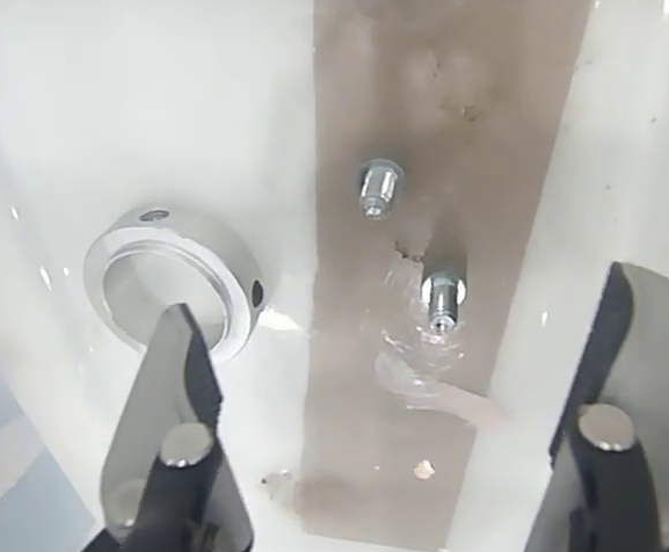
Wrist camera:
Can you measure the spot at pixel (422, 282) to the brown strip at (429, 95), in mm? 53 mm
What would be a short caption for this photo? Gripper above a metal ring and two pegs
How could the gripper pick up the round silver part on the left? Pinch it by its outer sides
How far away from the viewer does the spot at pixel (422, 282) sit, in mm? 160 mm
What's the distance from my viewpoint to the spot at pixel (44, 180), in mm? 163 mm
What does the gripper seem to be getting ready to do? Probably pick up one of the parts
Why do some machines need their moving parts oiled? Oil reduces friction, so the parts wear less and move more smoothly.
